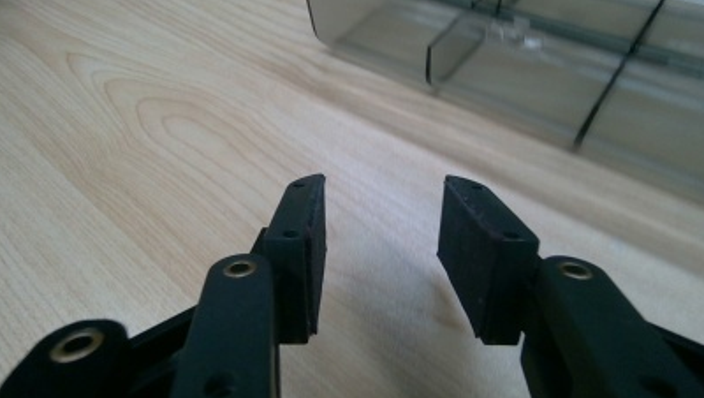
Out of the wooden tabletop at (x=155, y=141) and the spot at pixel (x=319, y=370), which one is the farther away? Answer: the wooden tabletop at (x=155, y=141)
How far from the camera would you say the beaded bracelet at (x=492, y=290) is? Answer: beaded bracelet not found
